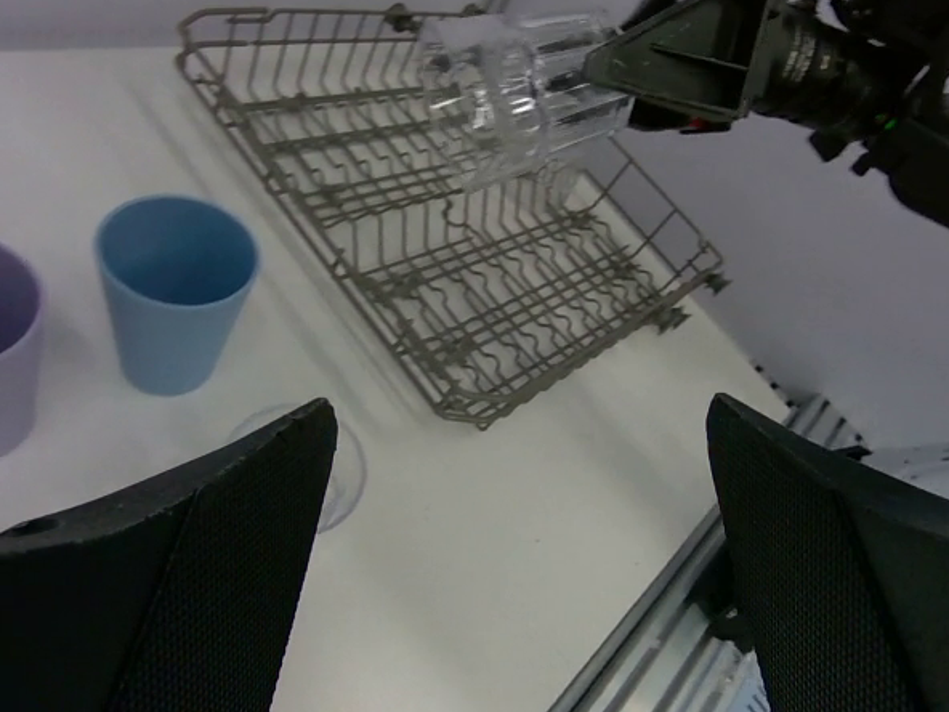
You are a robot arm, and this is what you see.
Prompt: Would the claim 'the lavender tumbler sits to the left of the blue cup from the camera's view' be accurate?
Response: Yes.

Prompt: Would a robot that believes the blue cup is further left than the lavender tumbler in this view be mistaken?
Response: Yes.

